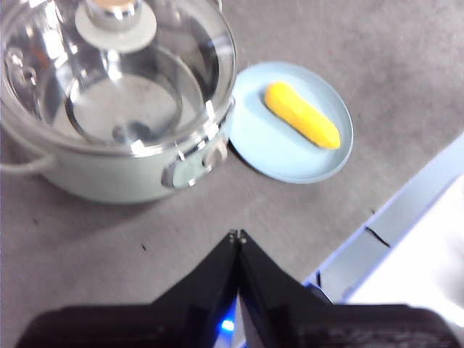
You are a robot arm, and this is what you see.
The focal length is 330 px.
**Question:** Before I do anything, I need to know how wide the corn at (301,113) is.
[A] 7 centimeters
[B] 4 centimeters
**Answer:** B

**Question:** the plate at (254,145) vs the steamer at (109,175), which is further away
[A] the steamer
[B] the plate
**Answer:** B

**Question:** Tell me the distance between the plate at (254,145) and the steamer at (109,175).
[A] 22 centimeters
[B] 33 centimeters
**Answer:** A

